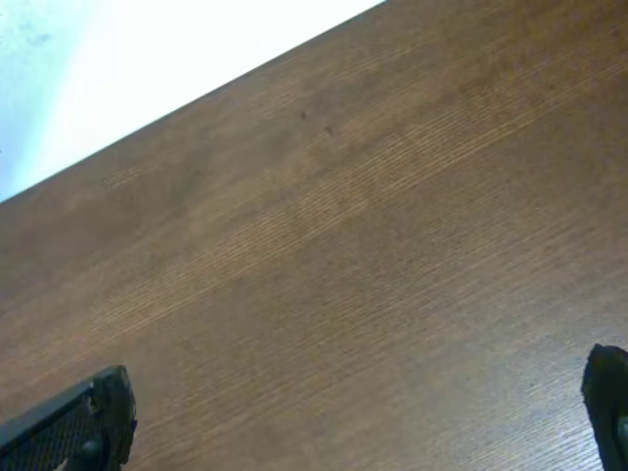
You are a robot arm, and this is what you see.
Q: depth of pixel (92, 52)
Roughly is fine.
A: 34cm
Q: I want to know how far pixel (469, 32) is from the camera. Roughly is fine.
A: 33cm
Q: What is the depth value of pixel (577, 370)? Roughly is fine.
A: 28cm
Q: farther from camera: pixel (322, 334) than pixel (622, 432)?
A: yes
